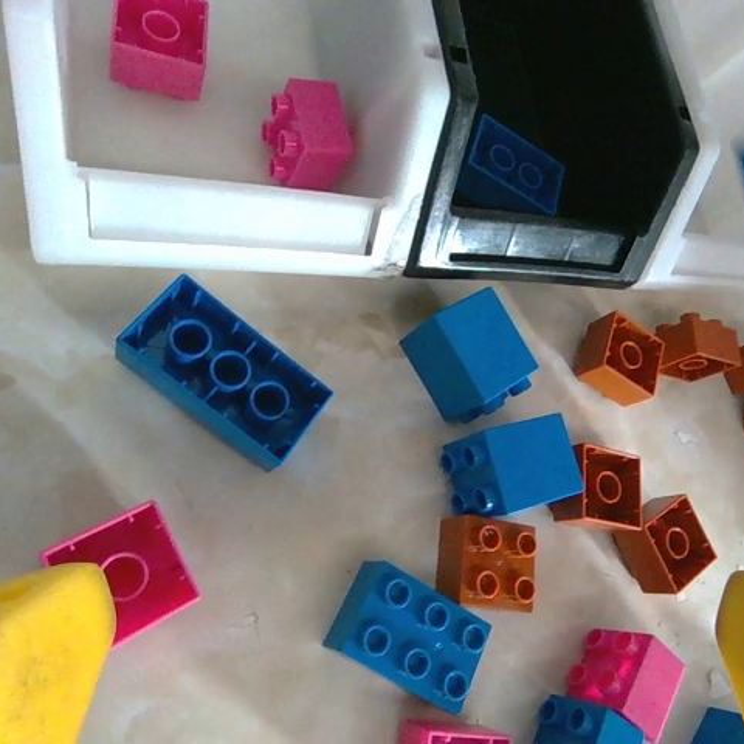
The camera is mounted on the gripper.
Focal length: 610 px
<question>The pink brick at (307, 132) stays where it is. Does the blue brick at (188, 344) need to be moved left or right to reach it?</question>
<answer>right</answer>
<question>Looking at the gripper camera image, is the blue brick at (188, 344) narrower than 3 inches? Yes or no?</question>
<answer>yes</answer>
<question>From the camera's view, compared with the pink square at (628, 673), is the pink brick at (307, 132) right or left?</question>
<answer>left</answer>
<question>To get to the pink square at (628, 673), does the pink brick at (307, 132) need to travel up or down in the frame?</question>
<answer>down</answer>
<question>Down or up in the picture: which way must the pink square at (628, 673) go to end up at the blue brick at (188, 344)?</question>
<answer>up</answer>
